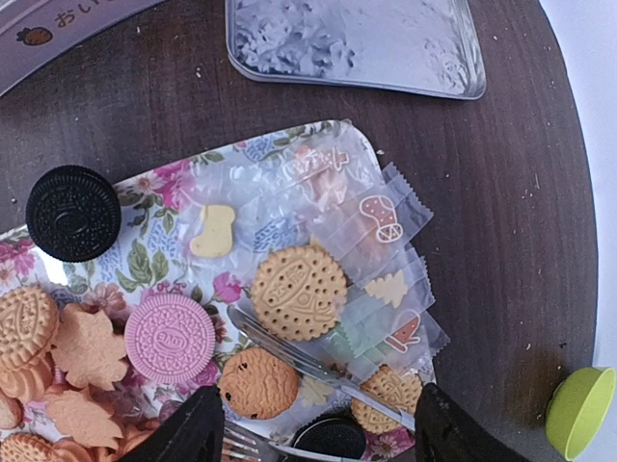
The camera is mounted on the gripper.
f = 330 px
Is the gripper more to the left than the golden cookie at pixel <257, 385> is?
No.
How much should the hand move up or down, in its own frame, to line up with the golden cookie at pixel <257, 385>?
The TCP, moving up or down in gripper coordinates to center on the golden cookie at pixel <257, 385>, needs to go 1.8in down.
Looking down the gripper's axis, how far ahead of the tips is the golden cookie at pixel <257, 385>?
Along where the gripper points, the separation between its tips and the golden cookie at pixel <257, 385> is 1.7in.
